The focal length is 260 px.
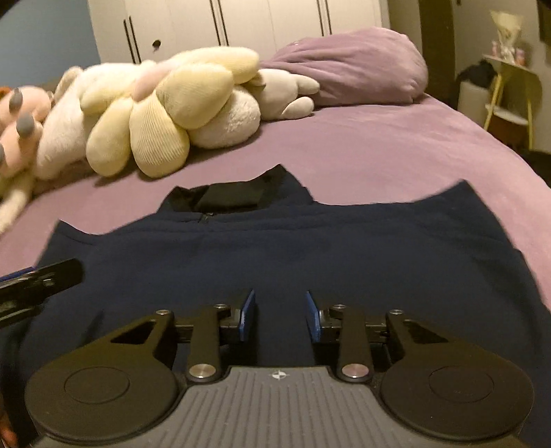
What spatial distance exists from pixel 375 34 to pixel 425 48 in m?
2.896

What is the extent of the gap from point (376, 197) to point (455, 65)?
10.920 feet

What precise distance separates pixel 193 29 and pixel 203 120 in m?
2.010

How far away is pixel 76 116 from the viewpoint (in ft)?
1.885

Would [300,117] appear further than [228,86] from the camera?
Yes

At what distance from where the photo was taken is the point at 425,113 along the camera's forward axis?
1.857ft

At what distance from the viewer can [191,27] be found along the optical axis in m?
1.696

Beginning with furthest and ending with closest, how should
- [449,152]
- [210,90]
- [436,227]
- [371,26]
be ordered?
[371,26] > [210,90] > [449,152] > [436,227]

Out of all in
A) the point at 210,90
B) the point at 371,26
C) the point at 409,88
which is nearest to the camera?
the point at 210,90

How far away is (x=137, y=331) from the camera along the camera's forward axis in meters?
0.075

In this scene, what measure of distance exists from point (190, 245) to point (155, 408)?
0.176 metres

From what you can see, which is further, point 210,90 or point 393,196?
point 210,90

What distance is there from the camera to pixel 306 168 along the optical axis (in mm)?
412

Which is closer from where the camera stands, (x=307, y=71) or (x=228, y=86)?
(x=228, y=86)

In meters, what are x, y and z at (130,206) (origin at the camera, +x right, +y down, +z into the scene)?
(-0.273, -0.035, 0.433)

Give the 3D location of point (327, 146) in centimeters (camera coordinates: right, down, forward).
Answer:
(9.8, -14.7, 46.7)

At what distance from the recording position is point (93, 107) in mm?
519

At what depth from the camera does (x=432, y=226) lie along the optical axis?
0.627 feet

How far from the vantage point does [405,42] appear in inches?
23.65

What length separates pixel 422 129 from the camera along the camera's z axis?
1.593 ft

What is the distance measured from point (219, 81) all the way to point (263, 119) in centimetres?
20.4

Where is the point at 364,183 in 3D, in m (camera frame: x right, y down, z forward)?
(0.127, -0.059, 0.355)

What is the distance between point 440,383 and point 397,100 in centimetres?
78.7
